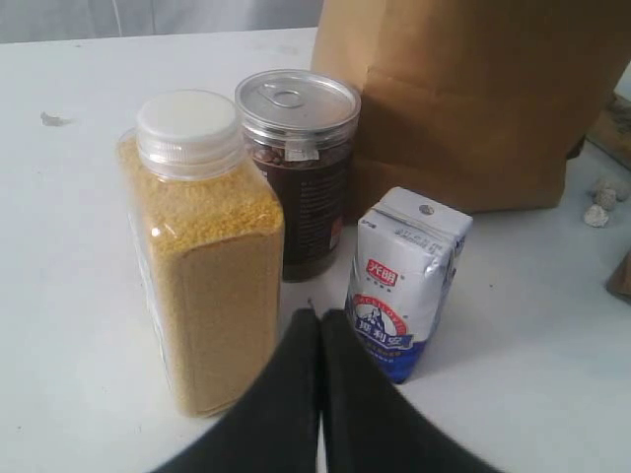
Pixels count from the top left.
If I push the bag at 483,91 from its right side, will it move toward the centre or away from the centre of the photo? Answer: Toward the centre
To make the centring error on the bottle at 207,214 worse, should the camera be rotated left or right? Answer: Right
